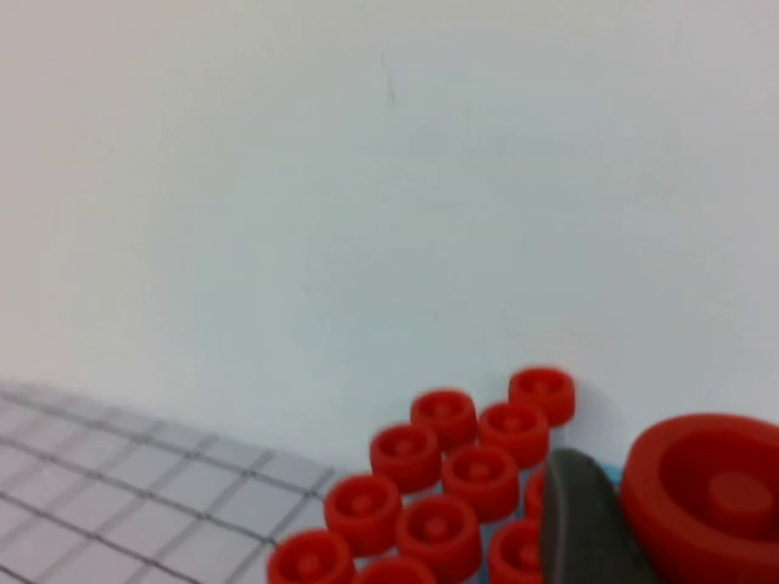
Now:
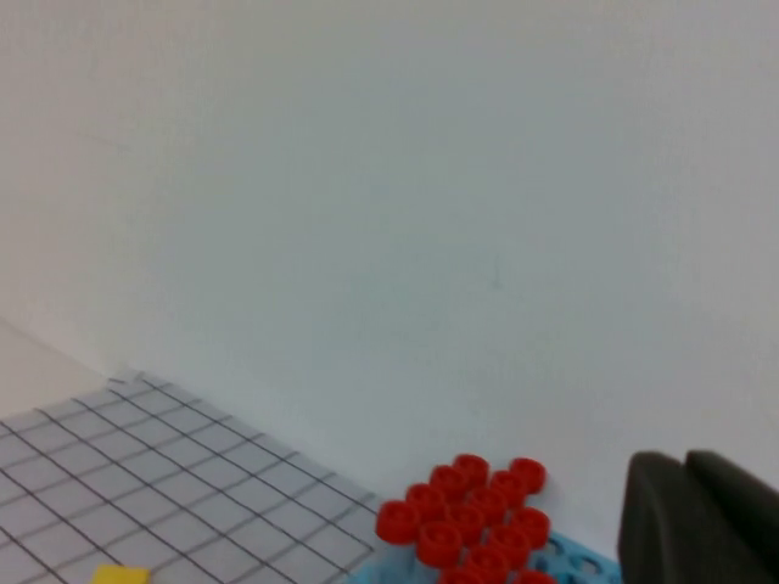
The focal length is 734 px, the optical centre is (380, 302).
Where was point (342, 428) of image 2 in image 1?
[261, 390]
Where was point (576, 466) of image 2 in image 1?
[619, 361]
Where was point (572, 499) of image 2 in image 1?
[626, 413]
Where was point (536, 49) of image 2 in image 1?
out of view
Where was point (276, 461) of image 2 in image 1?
[185, 460]
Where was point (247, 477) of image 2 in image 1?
[139, 500]
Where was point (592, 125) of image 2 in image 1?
out of view
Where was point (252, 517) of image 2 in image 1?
[144, 569]
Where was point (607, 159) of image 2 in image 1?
out of view
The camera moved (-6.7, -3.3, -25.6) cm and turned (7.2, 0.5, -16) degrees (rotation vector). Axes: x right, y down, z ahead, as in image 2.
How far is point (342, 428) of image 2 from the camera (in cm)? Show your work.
In image 1: (261, 390)
Lens distortion: small
Corrected for the turn = (261, 390) rotated by (-7.2, -0.5, 16) degrees = (219, 446)
Disparity in x = 219 - 342 = -123 px
Pixels from centre = 219 - 380 = -161 px
Depth = (focal length * move right - pixels from centre * move ahead) / disparity = (734 * (-6.7) - (-161) * (-25.6)) / (-123) = (-4917.8 - 4121.6) / (-123) = -9039.4 / (-123) = 73.5 cm
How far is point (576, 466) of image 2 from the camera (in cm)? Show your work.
In image 1: (619, 361)
Lens distortion: small
Corrected for the turn = (619, 361) rotated by (-7.2, -0.5, 16) degrees = (579, 519)
Disparity in y = 519 - 466 = 53 px
Pixels from centre = 519 - 302 = 217 px
Depth = (focal length * move down - pixels from centre * move ahead) / disparity = (734 * (-3.3) - 217 * (-25.6)) / 53 = (-2422.2 - (-5555.2)) / 53 = 3133 / 53 = 59.1 cm
